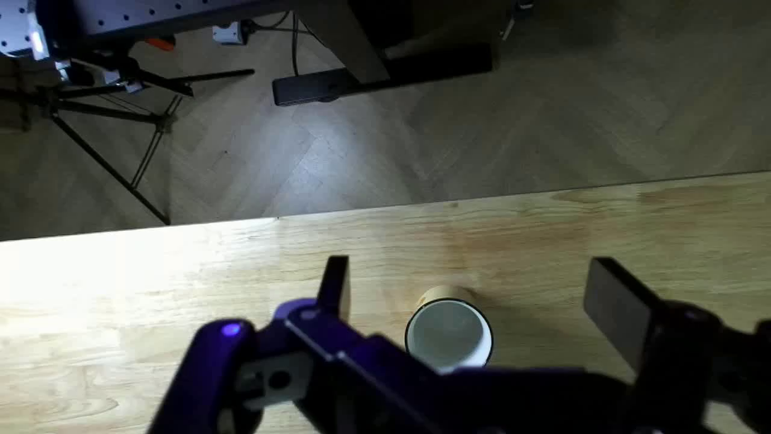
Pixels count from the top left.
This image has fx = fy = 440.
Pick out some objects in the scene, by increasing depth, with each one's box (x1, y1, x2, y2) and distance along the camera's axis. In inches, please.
1. black metal table leg: [293, 0, 390, 83], 25.5 in
2. black metal tripod: [0, 69, 255, 225], 35.8 in
3. white power adapter: [212, 21, 246, 45], 46.0 in
4. black metal table leg: [272, 44, 493, 106], 48.5 in

